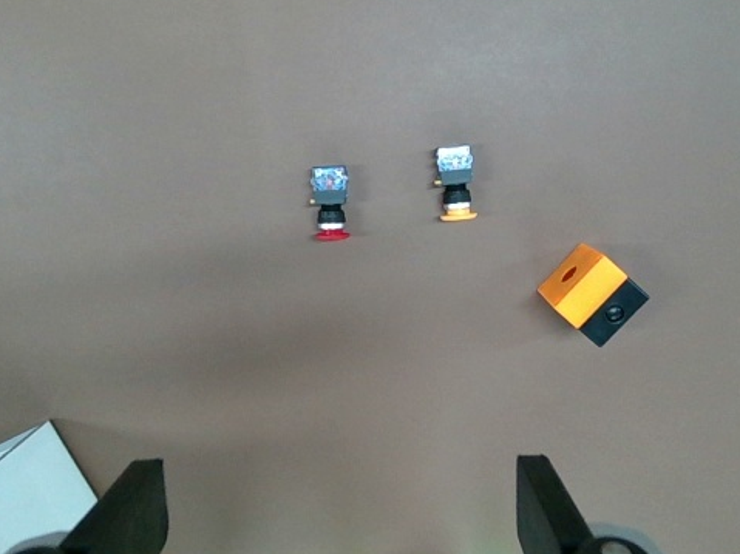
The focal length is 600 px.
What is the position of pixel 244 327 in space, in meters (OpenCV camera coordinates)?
(-0.141, 0.057, 0.683)

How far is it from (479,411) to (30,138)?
584 millimetres

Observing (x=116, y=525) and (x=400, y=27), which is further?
(x=400, y=27)

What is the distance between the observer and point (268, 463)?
0.72 metres

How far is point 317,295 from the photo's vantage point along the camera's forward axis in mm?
672

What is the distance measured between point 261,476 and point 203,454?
2.93 inches

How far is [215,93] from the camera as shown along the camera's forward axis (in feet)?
2.04

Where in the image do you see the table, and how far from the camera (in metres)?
[343, 517], 0.737 metres

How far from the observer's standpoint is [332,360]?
0.69 metres

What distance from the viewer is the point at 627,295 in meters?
0.58

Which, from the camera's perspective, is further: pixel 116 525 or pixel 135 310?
pixel 135 310

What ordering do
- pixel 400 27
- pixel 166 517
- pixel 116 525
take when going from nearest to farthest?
pixel 116 525 < pixel 166 517 < pixel 400 27

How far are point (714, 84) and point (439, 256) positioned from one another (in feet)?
1.11

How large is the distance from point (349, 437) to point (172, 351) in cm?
22.9

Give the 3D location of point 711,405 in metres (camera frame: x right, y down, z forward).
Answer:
(0.396, 0.149, 0.688)

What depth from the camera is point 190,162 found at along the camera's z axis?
64.2 centimetres

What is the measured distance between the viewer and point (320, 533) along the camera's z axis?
743 mm

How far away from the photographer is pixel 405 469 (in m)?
0.72
